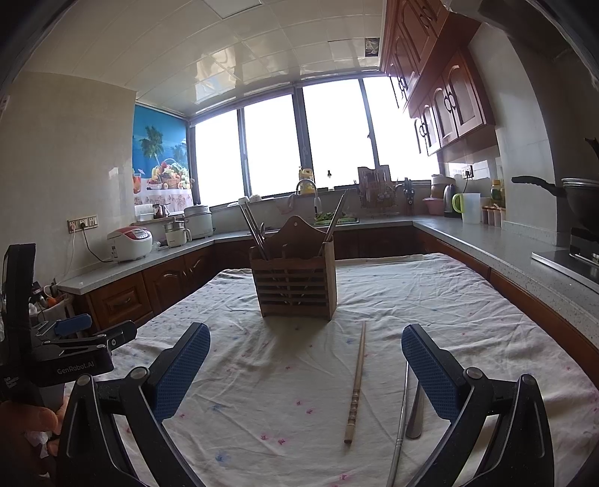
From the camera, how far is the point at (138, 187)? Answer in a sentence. It's about 1.60 m away.
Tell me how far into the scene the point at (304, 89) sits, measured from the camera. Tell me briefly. Estimated at 1.94 m.
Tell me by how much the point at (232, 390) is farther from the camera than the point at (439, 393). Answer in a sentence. The gap is 0.18 m.
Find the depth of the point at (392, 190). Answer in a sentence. The camera is 1.63 m from the point at (392, 190).
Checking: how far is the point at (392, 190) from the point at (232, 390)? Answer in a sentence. I get 1.73 m.
